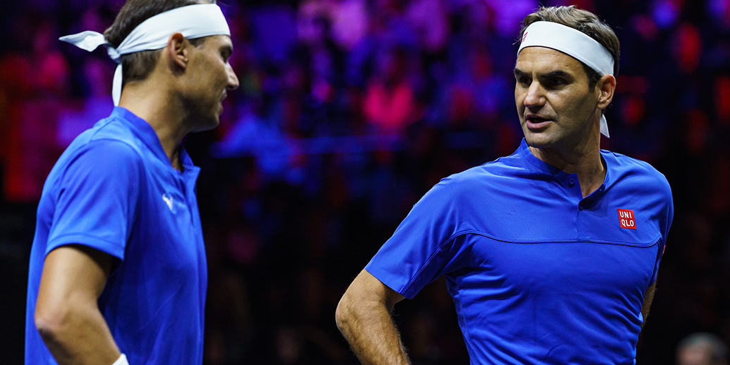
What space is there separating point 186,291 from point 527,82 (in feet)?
4.41

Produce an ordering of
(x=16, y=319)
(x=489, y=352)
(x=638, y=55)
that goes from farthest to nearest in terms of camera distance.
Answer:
(x=638, y=55) → (x=16, y=319) → (x=489, y=352)

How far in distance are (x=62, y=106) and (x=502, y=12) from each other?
450 centimetres

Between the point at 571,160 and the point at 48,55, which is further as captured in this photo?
the point at 48,55

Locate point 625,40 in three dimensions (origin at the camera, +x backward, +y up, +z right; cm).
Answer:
(-1580, 133, 245)

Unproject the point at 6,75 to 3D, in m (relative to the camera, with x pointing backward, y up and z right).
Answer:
(-14.74, 0.95, -3.16)

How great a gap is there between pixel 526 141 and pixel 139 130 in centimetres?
126

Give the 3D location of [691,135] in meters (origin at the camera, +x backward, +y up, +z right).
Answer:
(-16.04, 0.45, 3.12)

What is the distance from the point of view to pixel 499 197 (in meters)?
4.96

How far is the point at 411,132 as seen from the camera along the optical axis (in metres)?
16.9

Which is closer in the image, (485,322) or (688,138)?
(485,322)

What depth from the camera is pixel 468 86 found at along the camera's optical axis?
16713 millimetres

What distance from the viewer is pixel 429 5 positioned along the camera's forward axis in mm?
17209

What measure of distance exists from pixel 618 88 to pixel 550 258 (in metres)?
11.4

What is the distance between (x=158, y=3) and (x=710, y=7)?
39.3 feet

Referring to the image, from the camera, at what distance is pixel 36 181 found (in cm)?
1493

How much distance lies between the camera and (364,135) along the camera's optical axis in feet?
56.4

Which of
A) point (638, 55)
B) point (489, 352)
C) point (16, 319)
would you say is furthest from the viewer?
point (638, 55)

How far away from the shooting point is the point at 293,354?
14.9 m

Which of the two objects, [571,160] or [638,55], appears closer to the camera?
[571,160]

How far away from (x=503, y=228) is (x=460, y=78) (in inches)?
474

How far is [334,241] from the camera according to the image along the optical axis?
17295 mm

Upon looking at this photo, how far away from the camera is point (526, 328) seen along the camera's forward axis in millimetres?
4692
